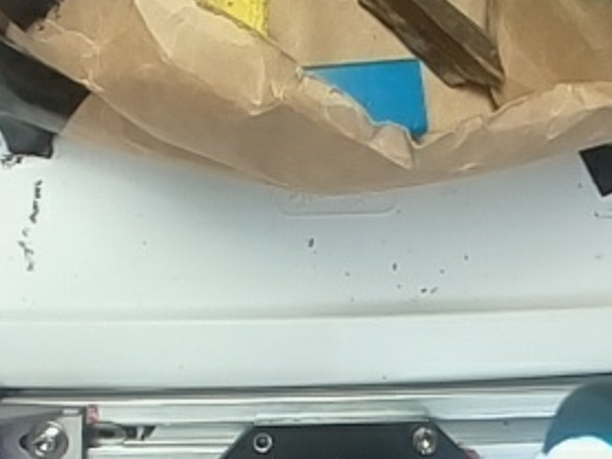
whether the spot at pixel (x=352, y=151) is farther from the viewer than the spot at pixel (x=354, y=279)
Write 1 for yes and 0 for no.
0
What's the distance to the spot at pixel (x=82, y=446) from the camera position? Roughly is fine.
0.27 meters
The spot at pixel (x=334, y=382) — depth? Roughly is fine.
0.29 meters
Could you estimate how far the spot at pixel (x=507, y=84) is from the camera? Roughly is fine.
0.29 meters
